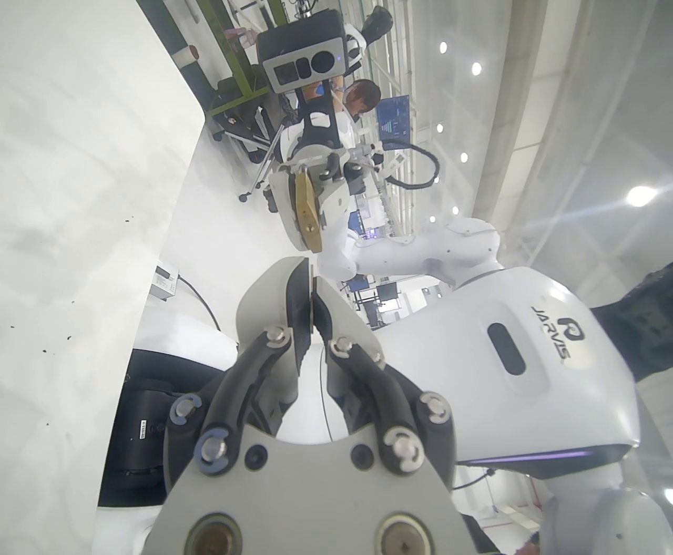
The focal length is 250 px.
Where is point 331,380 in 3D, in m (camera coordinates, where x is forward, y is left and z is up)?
(0.091, -0.005, -0.037)

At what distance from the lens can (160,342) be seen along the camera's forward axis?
0.596m

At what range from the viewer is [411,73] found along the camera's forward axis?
450.4cm

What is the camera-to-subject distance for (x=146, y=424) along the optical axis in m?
0.589

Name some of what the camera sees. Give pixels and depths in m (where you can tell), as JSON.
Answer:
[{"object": "key", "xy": [311, 287]}, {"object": "lock", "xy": [307, 209], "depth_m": 0.156}]

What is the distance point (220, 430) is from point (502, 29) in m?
5.834

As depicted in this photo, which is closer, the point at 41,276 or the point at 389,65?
the point at 41,276

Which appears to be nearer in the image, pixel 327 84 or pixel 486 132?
pixel 327 84

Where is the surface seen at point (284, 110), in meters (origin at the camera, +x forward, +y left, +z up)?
(1.677, 0.231, 1.156)

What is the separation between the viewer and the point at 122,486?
486 mm

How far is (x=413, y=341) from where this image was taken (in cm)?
39.0

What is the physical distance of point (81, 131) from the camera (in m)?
0.247

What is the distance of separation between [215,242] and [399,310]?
4.706 m

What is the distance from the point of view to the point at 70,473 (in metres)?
0.171

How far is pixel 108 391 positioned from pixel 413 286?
591.2 cm

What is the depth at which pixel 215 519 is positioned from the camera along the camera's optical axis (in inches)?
1.89

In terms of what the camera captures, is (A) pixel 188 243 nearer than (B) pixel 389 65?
Yes

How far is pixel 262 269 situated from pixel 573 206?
4822mm
